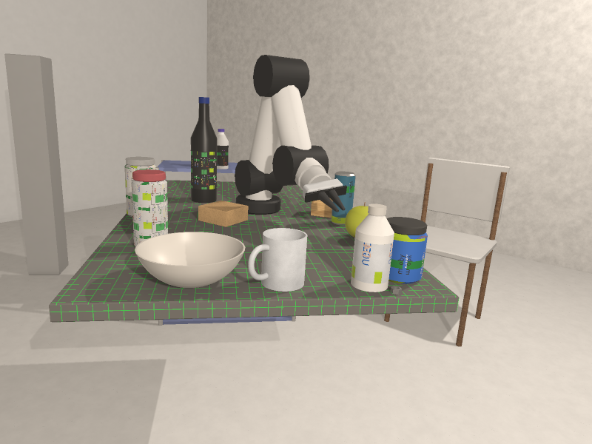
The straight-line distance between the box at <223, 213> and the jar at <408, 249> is 0.48 m.
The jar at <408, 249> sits 0.75 m from the camera.
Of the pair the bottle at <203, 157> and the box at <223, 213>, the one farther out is the bottle.
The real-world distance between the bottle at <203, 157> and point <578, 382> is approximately 1.84 m.
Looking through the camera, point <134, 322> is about 2.18 m away.
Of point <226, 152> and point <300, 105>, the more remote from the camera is point <226, 152>.
